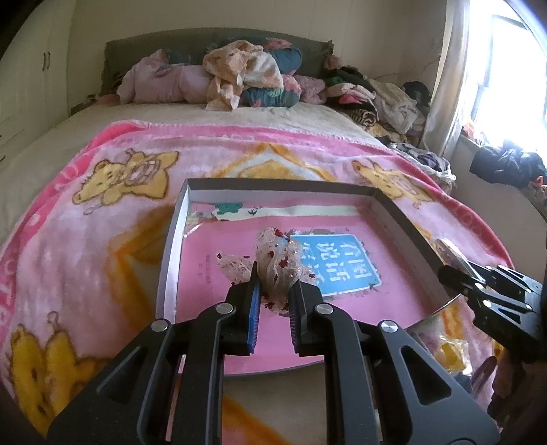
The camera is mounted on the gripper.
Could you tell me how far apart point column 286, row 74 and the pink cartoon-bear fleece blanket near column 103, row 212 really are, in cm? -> approx. 110.0 cm
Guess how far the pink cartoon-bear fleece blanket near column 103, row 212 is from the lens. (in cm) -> approx. 22.3 cm
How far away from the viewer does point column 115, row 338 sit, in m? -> approx. 0.117 m
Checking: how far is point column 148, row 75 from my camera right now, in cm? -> approx. 87.5 cm
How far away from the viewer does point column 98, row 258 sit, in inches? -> approx. 6.6 in
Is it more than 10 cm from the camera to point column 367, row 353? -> no
